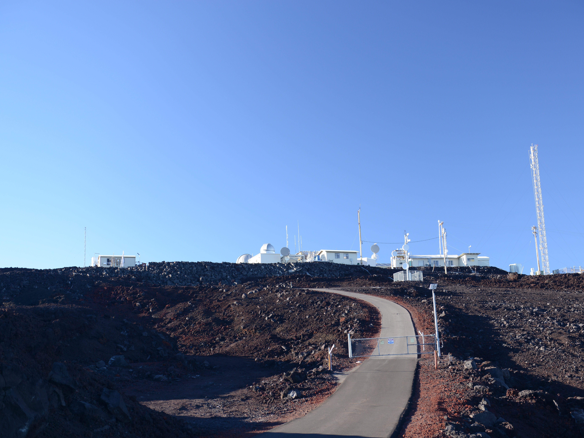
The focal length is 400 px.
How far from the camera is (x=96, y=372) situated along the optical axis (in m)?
17.2

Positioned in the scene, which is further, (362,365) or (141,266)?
(141,266)

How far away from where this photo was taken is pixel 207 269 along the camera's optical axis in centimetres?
5630

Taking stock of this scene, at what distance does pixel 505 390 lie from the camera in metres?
15.0

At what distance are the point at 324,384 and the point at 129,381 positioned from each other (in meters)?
10.2

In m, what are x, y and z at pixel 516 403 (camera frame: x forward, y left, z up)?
(13.89, -7.81, -6.43)

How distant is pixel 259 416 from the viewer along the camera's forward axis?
46.6ft

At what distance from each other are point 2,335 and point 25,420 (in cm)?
550

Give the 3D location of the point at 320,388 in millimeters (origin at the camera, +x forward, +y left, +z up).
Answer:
(16150, -1158, -6834)

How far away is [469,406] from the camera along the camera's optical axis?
41.6 ft

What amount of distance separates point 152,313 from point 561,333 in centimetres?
3331

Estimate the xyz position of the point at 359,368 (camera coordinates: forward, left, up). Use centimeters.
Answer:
(1814, -306, -679)

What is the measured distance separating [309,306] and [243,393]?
15199 mm

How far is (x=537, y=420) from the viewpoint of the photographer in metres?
13.2

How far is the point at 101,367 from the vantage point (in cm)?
2162

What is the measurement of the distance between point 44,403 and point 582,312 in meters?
34.2

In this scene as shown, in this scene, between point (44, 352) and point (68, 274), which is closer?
point (44, 352)

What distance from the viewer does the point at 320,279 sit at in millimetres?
49851

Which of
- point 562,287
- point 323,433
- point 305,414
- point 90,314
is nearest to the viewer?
point 323,433

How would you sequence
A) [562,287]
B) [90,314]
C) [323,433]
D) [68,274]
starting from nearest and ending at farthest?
[323,433], [90,314], [562,287], [68,274]

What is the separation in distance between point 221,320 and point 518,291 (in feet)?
96.9

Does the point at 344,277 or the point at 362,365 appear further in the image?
the point at 344,277

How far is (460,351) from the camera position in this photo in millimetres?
21483
